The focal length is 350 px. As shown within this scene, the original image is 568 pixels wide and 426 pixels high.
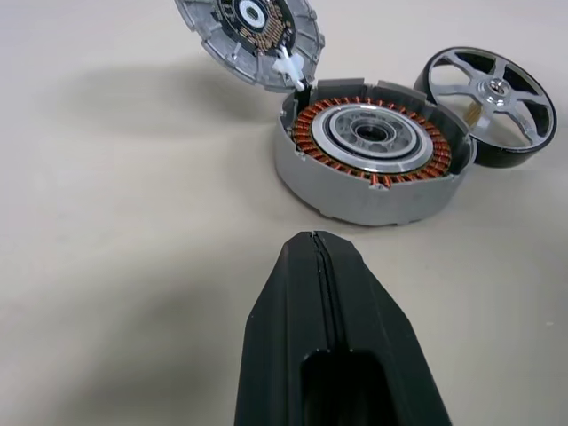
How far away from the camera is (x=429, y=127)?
0.180 meters

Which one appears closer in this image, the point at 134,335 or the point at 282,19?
the point at 134,335

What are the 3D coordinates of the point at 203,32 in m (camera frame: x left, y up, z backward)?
(0.036, 0.081, -0.156)

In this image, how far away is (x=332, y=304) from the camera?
0.064 meters

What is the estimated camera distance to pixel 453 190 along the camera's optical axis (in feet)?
0.513

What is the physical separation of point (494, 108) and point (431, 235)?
9.4 centimetres

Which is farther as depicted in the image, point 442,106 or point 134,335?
point 442,106

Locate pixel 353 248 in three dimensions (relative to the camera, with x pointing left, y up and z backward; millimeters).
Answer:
(-16, -8, -82)

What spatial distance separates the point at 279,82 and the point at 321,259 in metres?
0.126

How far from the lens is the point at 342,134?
0.167m

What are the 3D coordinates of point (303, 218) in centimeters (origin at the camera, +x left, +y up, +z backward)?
(-0.9, -0.3, -16.0)

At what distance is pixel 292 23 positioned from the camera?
0.197 m

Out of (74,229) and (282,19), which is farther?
(282,19)

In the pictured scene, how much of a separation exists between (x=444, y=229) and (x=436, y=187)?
0.029 metres

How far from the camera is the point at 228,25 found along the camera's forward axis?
171 millimetres

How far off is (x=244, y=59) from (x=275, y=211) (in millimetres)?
75

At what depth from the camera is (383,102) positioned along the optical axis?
0.198 meters

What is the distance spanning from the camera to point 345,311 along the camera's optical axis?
62 millimetres

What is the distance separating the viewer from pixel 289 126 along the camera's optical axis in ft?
0.578

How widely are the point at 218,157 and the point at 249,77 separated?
0.042m

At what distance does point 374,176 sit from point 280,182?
0.154 ft
